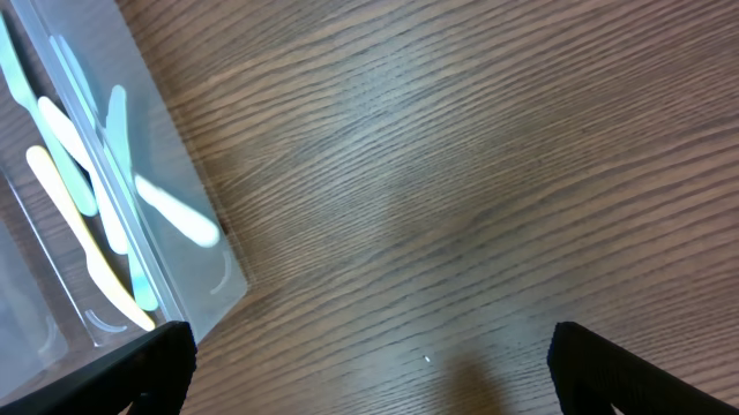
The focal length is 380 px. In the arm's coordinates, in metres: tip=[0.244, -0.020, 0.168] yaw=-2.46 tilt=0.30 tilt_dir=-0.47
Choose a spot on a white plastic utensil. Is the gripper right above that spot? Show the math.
White plastic utensil: pixel (37, 156)
Going straight down, the gripper lands at: (398, 215)
Error right in the picture ≈ -0.289 m
Error up in the picture ≈ 0.042 m
Picture right, in the arm's axes = (cos(yaw), sin(yaw)) = (cos(-2.46), sin(-2.46)) = (-0.777, -0.630)
Picture up, in the arm's axes = (-sin(yaw), cos(yaw)) = (0.630, -0.777)
Move = error right * picture right + error up * picture up = -0.289 * (-0.777, -0.630) + 0.042 * (0.630, -0.777) = (0.251, 0.149) m
Goal = tip + move = (0.244, -0.020) + (0.251, 0.149) = (0.495, 0.129) m
Distance to move = sqrt(0.251^2 + 0.149^2) = 0.292 m
Lined up (within 0.02 m)? 0.292 >= 0.02, so no
